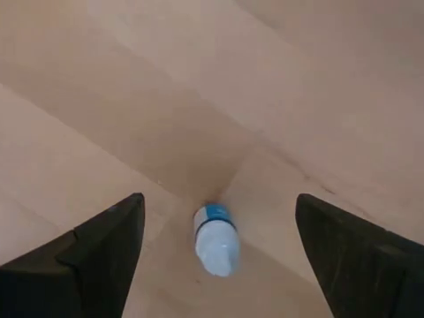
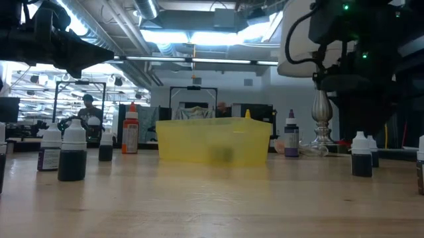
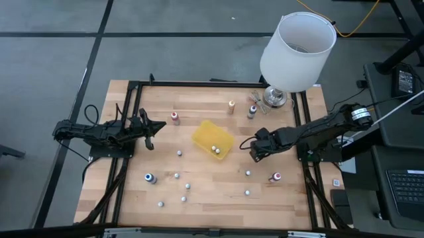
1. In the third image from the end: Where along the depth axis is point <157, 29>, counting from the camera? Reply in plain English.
By my estimate, point <157, 29> is 0.130 metres from the camera.
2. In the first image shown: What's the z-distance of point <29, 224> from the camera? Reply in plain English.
In camera coordinates, point <29, 224> has a depth of 0.138 metres.
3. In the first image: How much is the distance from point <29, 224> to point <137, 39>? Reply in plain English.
The actual distance between point <29, 224> and point <137, 39> is close to 0.105 metres.
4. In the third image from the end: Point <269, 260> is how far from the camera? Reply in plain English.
Point <269, 260> lies at roughly 0.146 metres from the camera.
